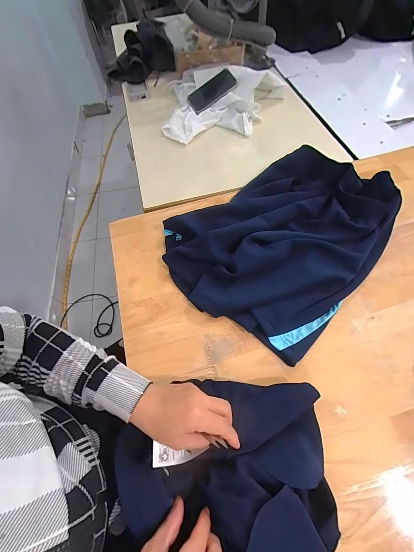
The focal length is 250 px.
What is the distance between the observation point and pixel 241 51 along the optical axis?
2.741ft

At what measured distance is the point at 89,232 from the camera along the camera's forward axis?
144.0 cm

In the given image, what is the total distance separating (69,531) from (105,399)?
12.3cm

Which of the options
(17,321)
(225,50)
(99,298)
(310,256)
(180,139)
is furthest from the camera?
(99,298)

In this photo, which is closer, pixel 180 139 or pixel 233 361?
pixel 233 361

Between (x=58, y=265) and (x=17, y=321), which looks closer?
(x=17, y=321)

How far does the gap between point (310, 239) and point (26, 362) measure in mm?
477

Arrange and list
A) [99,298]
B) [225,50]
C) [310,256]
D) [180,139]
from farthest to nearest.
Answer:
[99,298]
[225,50]
[180,139]
[310,256]

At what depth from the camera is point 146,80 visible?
88.5 centimetres

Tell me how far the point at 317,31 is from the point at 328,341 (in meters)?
1.25

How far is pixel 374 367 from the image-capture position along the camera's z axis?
0.38 meters

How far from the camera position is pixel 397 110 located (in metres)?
1.05

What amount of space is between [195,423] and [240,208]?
390mm

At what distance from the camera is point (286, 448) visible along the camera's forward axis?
0.32m

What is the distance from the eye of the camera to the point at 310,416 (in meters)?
0.36

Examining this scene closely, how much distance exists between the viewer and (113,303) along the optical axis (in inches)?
48.76

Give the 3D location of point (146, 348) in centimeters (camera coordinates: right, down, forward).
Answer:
(-10.2, 12.2, 41.2)

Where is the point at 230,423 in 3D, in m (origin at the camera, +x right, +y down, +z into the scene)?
(0.030, 0.184, 0.307)

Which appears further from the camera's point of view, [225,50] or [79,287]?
[79,287]

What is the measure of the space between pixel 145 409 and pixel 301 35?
1341mm

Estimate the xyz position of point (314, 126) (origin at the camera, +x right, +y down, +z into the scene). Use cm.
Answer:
(35.1, -49.2, 80.7)

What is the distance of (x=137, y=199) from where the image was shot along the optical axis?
1.58m

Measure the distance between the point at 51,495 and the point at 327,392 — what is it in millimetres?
350
